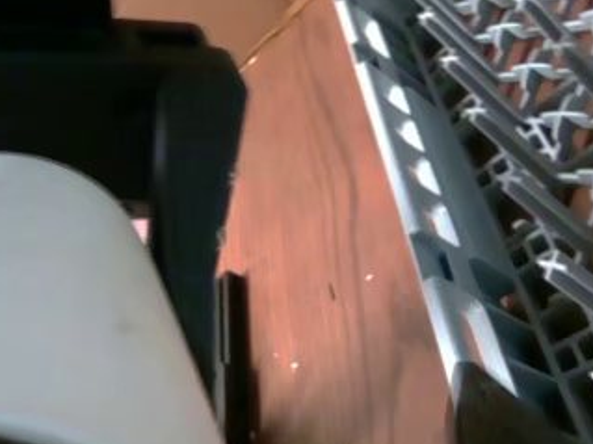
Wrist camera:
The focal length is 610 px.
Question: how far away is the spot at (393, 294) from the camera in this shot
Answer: approx. 0.447 m

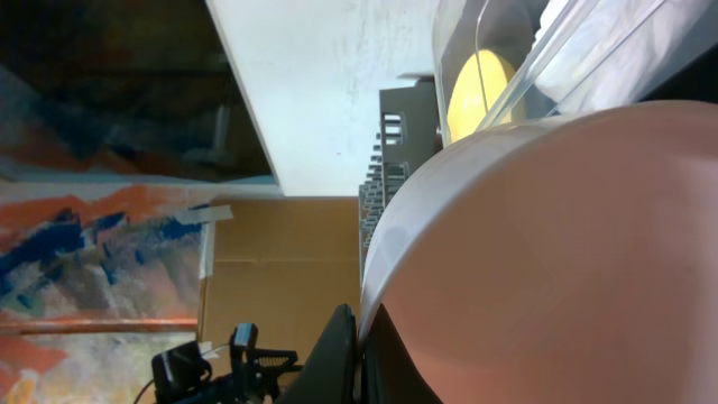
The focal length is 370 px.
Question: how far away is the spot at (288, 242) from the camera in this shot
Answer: approx. 1.259 m

